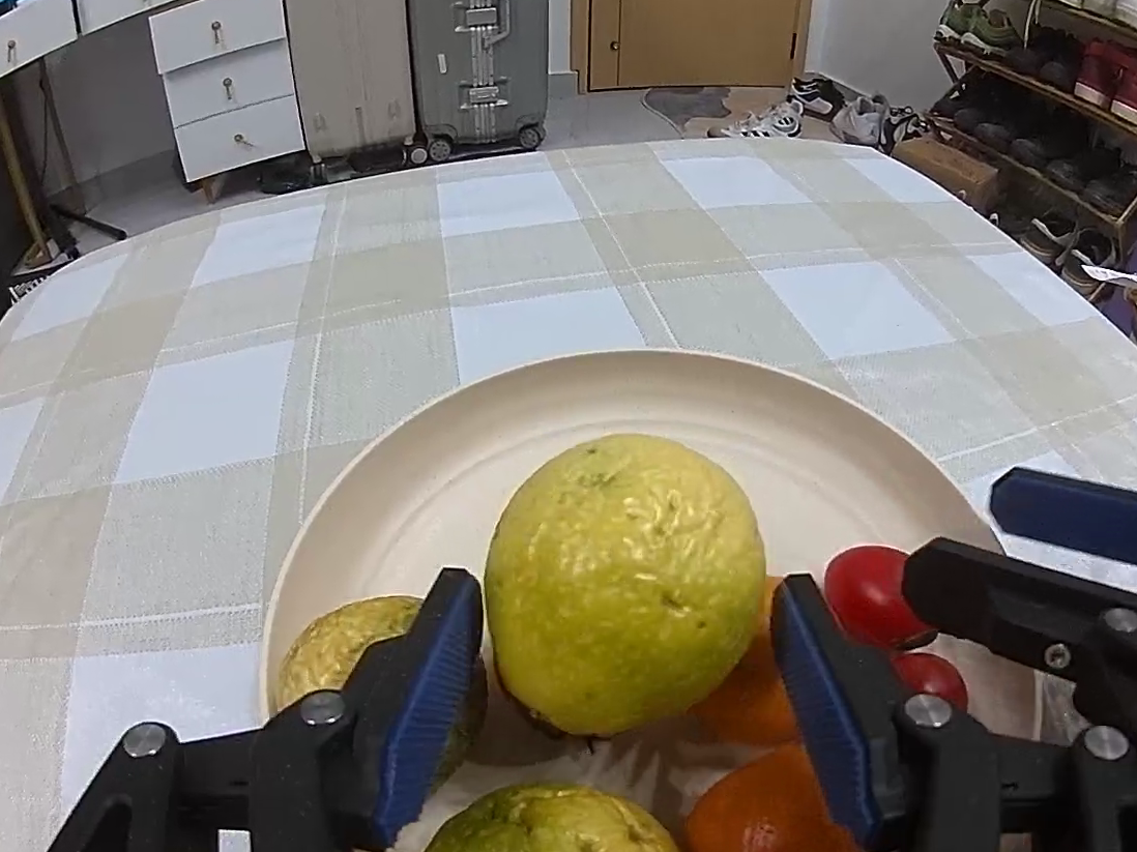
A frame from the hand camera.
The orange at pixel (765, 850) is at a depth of eleven centimetres.
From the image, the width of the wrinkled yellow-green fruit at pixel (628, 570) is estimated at five centimetres.
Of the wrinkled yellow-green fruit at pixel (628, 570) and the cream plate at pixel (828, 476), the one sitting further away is the cream plate.
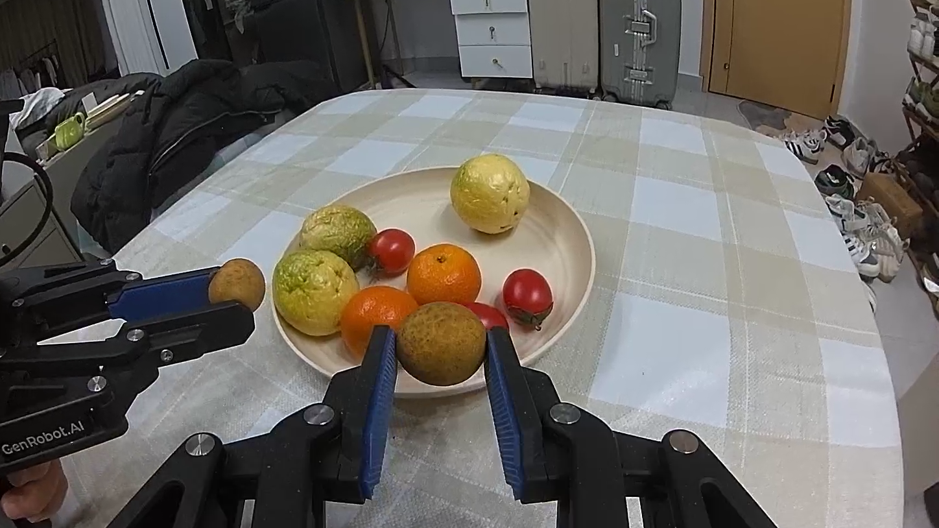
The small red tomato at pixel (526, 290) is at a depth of twenty-one centimetres.
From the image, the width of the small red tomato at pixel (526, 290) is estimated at three centimetres.
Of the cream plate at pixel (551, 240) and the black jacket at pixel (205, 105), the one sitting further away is the black jacket.
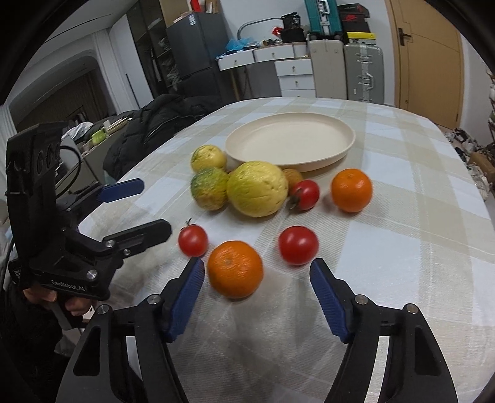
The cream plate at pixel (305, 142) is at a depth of twenty-eight centimetres.
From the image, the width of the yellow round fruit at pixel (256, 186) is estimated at five centimetres.
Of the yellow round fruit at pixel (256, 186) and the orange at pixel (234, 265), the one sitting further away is the yellow round fruit.
